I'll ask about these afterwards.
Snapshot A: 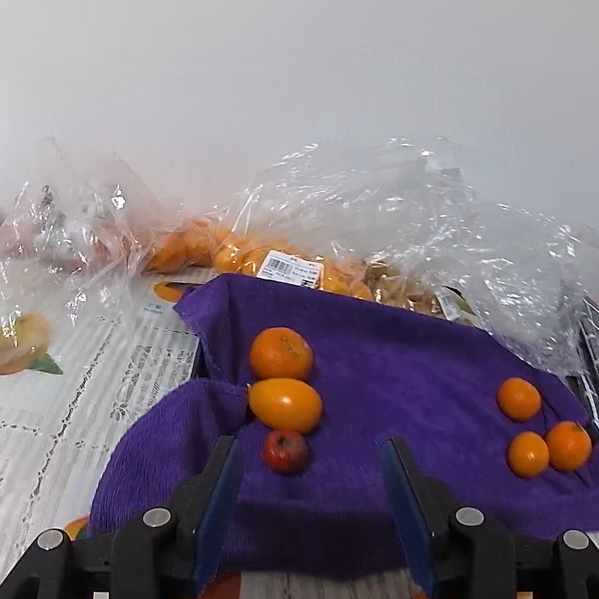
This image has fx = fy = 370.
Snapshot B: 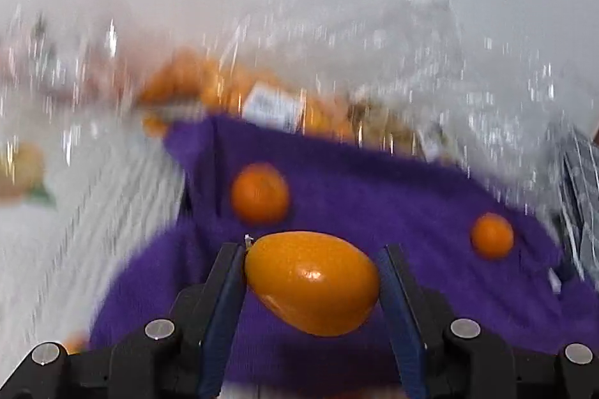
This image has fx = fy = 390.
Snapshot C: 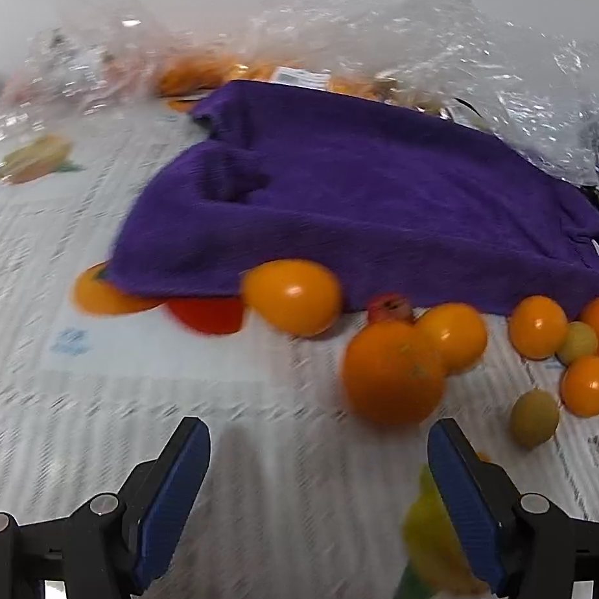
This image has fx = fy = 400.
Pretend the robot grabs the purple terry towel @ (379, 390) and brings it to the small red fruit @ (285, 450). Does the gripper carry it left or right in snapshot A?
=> left
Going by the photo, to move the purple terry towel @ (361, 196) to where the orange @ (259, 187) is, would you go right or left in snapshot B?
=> left
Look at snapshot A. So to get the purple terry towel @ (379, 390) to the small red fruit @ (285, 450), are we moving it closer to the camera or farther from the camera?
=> closer
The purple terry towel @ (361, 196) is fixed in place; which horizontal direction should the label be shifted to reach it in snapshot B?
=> right
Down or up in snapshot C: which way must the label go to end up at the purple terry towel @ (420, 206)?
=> down
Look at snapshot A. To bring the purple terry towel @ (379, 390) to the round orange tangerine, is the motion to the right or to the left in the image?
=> left
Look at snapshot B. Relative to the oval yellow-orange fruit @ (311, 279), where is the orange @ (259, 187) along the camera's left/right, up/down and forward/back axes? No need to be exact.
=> 4 cm to the left, 1 cm up, 16 cm forward
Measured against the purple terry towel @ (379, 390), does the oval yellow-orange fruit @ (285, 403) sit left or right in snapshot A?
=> left
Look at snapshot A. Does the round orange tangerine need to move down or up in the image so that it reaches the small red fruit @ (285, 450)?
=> down
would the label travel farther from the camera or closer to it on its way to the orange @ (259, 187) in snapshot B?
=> closer
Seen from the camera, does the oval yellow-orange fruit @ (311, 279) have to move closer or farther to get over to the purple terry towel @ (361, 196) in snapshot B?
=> farther
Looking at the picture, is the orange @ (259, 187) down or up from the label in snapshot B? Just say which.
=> down
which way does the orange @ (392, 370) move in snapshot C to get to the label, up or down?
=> up
